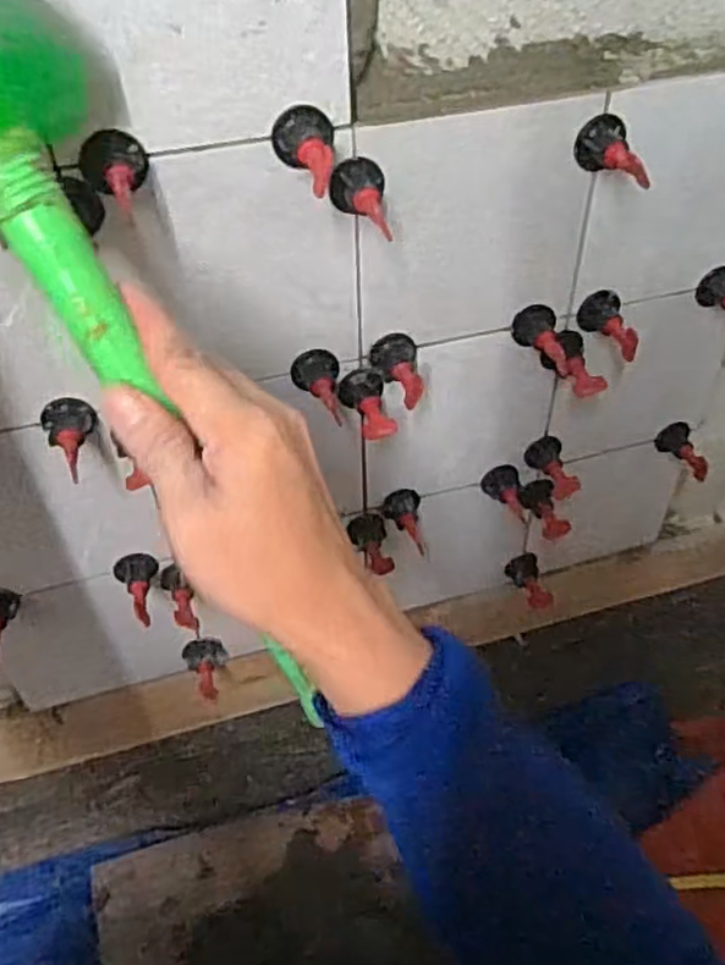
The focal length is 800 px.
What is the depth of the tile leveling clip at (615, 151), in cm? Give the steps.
Opposite edges: (608, 112), (644, 189)
Physical size ~ 4.9 cm
Size in pixels = sqrt((644 - 608)**2 + (189 - 112)**2) = 85 px
Distance = focal length * physical size / size in pixels = 800 * 4.9 / 85 = 46.1 cm
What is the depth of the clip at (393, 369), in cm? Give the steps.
Opposite edges: (374, 342), (421, 399)
Physical size ~ 4.7 cm
Size in pixels = sqrt((421 - 374)**2 + (399 - 342)**2) = 74 px
Distance = focal length * physical size / size in pixels = 800 * 4.7 / 74 = 50.8 cm
